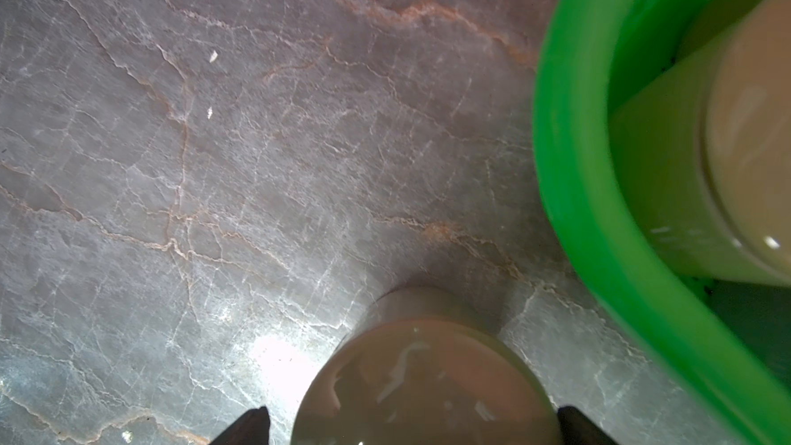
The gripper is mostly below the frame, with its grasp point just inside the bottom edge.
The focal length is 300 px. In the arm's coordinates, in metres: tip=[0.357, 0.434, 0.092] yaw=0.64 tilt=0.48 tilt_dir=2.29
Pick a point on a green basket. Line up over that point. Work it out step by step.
Green basket: pixel (614, 36)
Going straight down, the gripper lands at: (406, 427)
Offset right in the image ≈ 0.048 m
Offset up in the image ≈ 0.099 m
Image right, in the arm's axes = (cos(yaw), sin(yaw)) = (cos(0.64), sin(0.64)) = (0.802, 0.597)
Image up, in the arm's axes = (-sin(yaw), cos(yaw)) = (-0.597, 0.802)
Move = offset right * image right + offset up * image up = 0.048 * (0.802, 0.597) + 0.099 * (-0.597, 0.802) = (-0.021, 0.108) m
New position = tip + move = (0.357, 0.434) + (-0.021, 0.108) = (0.336, 0.542) m
Length of the move = sqrt((-0.021)^2 + 0.108^2) = 0.110 m
Lined up before moving (within 0.02 m)? 0.110 >= 0.02, so no
